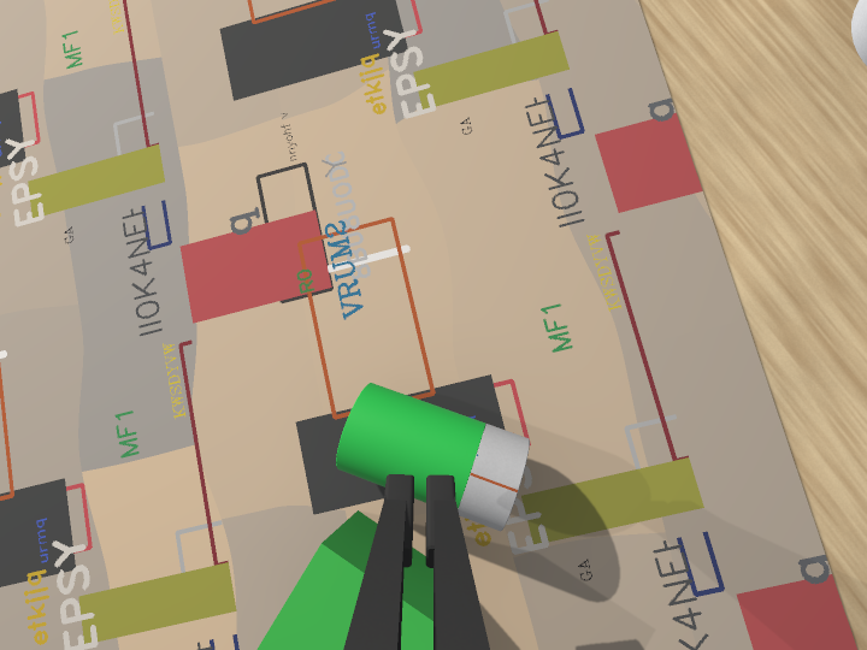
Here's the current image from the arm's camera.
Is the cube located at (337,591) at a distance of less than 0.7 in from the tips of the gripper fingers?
no
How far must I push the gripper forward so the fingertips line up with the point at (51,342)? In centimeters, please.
8.6 cm
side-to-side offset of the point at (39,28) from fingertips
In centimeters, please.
left 18.2 cm
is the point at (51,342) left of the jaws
yes
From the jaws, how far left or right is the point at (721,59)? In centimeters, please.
right 12.3 cm
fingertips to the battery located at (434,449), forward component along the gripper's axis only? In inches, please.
0.8 in
